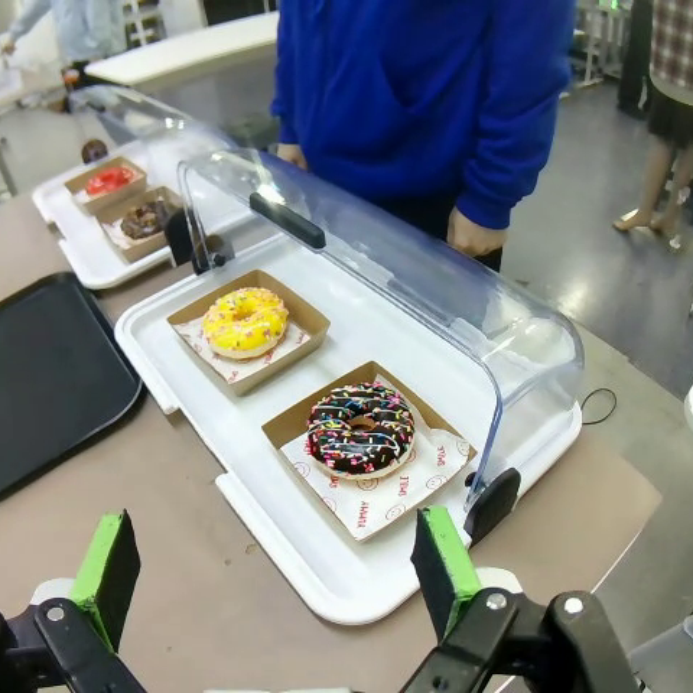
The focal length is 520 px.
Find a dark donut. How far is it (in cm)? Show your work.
Position in the image: (341, 446)
Endpoints: (309, 428), (413, 428)
Size in the image = 413 - 309 = 104 px
Real size ≈ 8.9 cm
Distance = focal length · real size / size in the image = 520 · 8.9 / 104 = 44.5 cm
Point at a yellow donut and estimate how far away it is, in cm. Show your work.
Position in the image: (244, 324)
Endpoints: (204, 323), (286, 323)
Size in the image = 286 - 204 = 82 px
Real size ≈ 9.2 cm
Distance = focal length · real size / size in the image = 520 · 9.2 / 82 = 58.3 cm
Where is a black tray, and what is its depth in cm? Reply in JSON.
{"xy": [33, 378], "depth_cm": 58.1}
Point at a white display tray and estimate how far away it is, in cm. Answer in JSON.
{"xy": [351, 581], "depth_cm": 38.4}
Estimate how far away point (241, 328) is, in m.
0.548
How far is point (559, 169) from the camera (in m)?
2.422
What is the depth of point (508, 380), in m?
0.291
